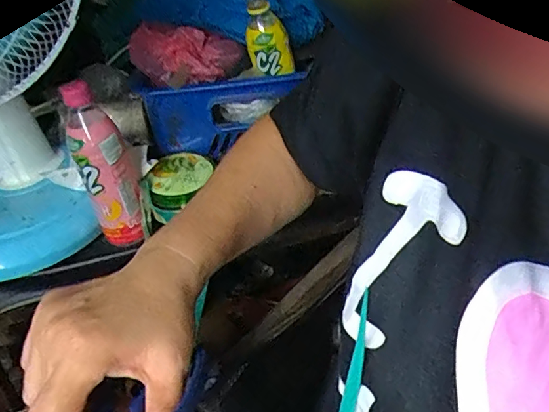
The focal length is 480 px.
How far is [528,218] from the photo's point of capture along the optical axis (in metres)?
0.165

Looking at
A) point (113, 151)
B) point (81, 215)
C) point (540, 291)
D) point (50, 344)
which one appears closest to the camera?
point (540, 291)

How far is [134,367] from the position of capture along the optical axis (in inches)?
10.00

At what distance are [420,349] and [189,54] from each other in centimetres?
56.2

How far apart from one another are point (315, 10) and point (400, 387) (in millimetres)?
641

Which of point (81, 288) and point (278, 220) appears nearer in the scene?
point (81, 288)

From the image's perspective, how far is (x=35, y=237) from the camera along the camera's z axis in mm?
592

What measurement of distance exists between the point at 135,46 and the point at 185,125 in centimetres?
13.0

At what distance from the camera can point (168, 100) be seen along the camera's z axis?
0.642 meters

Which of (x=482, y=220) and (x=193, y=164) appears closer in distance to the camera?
(x=482, y=220)

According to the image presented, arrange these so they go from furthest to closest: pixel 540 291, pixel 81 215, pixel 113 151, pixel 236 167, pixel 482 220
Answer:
1. pixel 81 215
2. pixel 113 151
3. pixel 236 167
4. pixel 482 220
5. pixel 540 291

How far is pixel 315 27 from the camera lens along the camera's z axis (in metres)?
0.732

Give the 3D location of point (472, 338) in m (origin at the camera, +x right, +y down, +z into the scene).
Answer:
(0.080, 0.053, 0.192)

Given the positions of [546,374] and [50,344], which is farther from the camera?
[50,344]

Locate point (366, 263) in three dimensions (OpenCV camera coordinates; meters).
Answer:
(0.046, 0.029, 0.239)

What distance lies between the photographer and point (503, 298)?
0.180 metres

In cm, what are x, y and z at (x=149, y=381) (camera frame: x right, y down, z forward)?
(-6.6, 9.3, 25.2)

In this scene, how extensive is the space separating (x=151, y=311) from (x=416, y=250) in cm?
14.7

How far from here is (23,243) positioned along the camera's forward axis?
585 millimetres

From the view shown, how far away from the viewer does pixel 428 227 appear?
22.1 centimetres

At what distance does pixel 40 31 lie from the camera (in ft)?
1.590

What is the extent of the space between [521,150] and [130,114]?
644mm

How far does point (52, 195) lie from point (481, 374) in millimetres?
600
